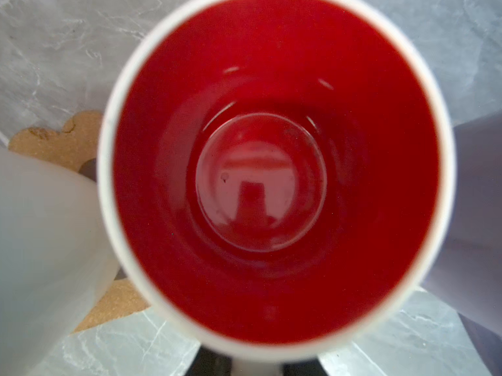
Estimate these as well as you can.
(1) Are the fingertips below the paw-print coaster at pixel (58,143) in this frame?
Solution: Yes.
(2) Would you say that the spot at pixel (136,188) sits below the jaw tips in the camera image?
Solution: No.
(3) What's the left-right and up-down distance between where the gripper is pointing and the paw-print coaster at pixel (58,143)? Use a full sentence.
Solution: In the wrist camera view, aligning the jaws with the paw-print coaster at pixel (58,143) takes a move of 120 millimeters to the left and 45 millimeters up.
